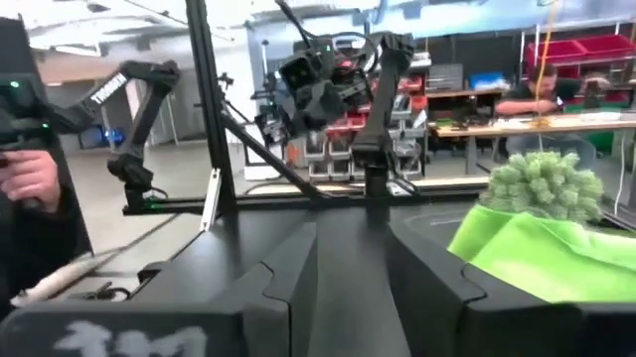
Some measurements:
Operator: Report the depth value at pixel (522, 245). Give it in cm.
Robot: 28cm.
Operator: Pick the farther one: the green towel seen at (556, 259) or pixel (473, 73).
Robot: Pixel (473, 73).
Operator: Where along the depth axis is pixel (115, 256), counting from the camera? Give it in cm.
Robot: 248cm.
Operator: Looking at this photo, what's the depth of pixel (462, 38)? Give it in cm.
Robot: 384cm.
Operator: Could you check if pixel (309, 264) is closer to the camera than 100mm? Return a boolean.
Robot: True
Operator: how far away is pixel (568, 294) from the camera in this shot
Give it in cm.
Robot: 26cm.
